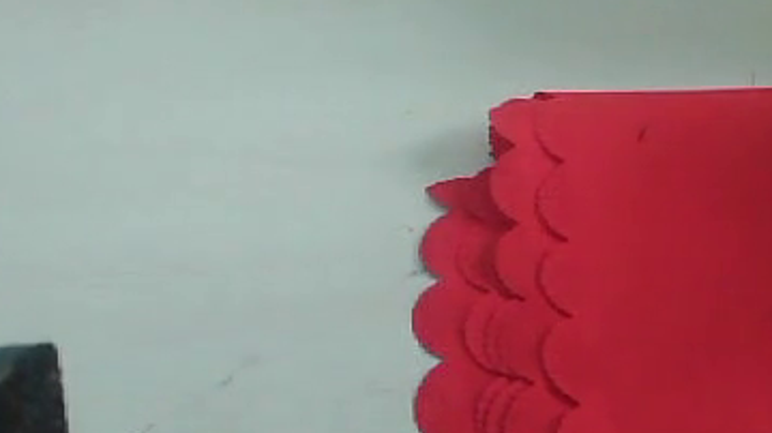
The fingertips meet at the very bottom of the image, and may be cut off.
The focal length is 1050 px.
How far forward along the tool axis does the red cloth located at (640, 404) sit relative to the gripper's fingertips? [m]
around 0.152 meters
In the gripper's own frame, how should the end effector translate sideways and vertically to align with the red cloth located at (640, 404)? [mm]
49 millimeters to the right, 102 millimeters down
